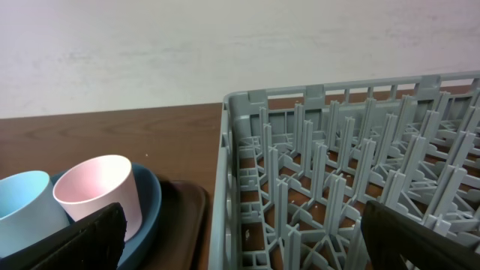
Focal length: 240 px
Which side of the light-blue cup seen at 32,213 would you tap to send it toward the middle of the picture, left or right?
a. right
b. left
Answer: b
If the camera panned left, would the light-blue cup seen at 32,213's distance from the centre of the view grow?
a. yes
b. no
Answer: b
